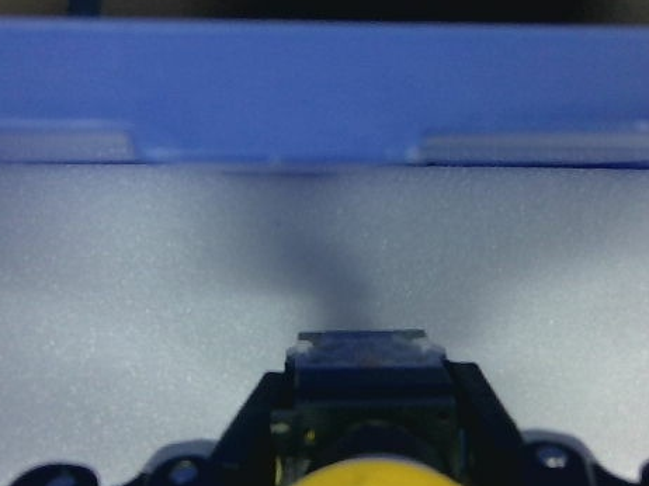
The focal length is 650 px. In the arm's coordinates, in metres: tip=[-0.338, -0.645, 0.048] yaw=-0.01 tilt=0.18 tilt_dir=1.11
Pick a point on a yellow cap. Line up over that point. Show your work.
Yellow cap: at (368, 479)
Spot straight below the gripper: (365, 402)
Offset right in the image ≈ -0.007 m
Offset up in the image ≈ 0.006 m (as if seen from straight overhead; perspective puts the point's pixel below the landing spot)
Image right, in the arm's axes = (cos(yaw), sin(yaw)) = (cos(-0.01), sin(-0.01)) = (1.000, -0.010)
Image up, in the arm's axes = (-sin(yaw), cos(yaw)) = (0.010, 1.000)
Move = offset right * image right + offset up * image up = -0.007 * (1.000, -0.010) + 0.006 * (0.010, 1.000) = (-0.007, 0.006) m
Target = tip + move = (-0.338, -0.645) + (-0.007, 0.006) = (-0.345, -0.639) m
Distance to move = sqrt((-0.007)^2 + 0.006^2) = 0.009 m
Lined up before the move (within 0.02 m)? 0.009 < 0.02, so yes
